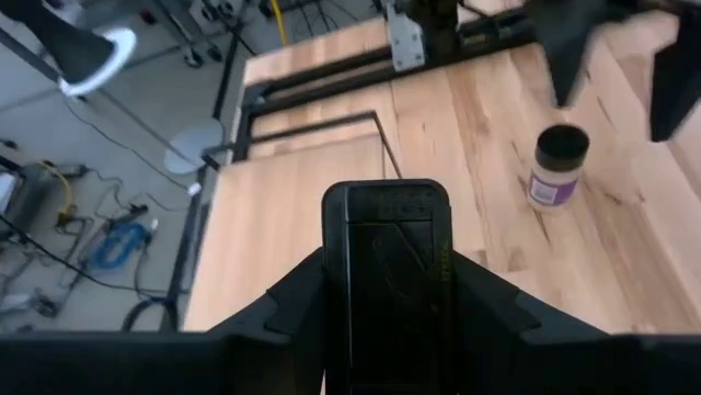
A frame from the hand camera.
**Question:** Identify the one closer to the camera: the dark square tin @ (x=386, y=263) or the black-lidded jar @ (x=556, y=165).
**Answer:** The dark square tin

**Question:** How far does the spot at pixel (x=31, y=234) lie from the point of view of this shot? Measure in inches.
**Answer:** Approx. 88.5 in

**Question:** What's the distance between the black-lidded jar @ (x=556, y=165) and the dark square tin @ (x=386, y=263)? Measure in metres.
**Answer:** Approx. 0.319 m

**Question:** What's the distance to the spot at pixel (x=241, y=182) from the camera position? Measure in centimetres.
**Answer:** Approx. 39.7 cm

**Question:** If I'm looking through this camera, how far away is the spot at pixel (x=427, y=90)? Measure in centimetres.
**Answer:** Approx. 57.2 cm

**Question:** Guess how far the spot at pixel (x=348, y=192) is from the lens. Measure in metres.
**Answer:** Approx. 0.086 m

